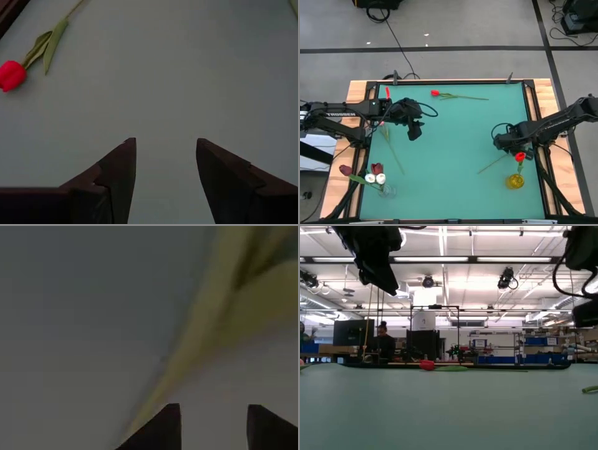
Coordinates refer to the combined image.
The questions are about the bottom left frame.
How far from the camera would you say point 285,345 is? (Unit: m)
0.135 meters
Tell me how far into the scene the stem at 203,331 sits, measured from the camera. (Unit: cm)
13.3 centimeters
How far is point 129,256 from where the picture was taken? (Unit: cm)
12.2 centimeters
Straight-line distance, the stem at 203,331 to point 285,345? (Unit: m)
0.038 meters
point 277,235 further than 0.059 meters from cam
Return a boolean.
true
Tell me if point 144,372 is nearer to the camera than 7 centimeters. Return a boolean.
false
